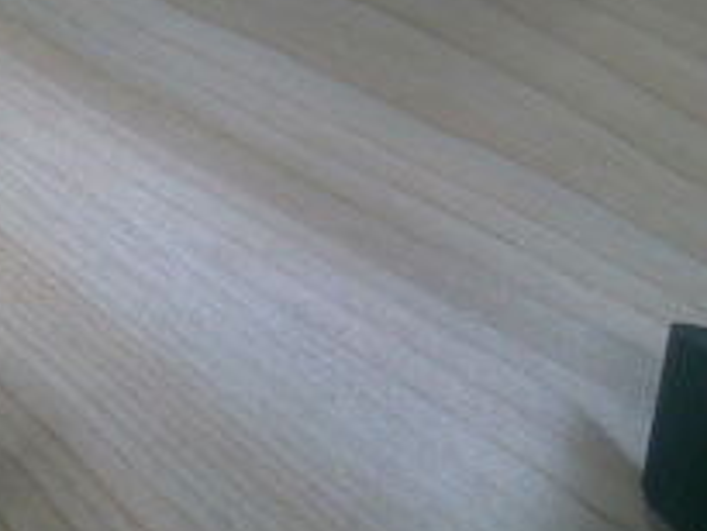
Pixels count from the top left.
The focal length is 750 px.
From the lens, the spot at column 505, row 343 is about 144 mm away.
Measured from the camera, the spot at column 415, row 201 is 158 mm away.
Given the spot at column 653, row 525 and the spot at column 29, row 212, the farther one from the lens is the spot at column 29, row 212.
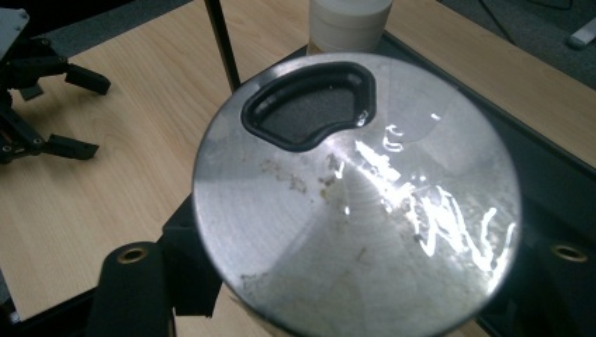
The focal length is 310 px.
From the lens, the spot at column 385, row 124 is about 79 mm away.
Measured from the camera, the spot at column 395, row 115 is 80 mm away.
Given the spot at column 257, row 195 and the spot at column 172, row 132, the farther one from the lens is the spot at column 172, row 132.
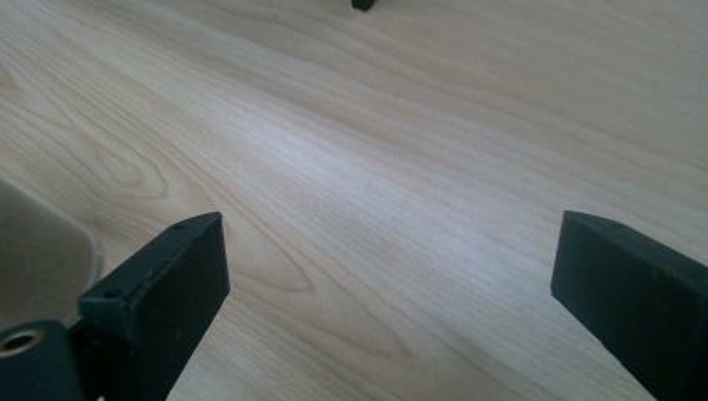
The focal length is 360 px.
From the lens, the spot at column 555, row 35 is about 178 mm away.
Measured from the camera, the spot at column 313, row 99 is 155 mm away.
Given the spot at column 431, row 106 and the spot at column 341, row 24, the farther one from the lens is the spot at column 341, row 24.
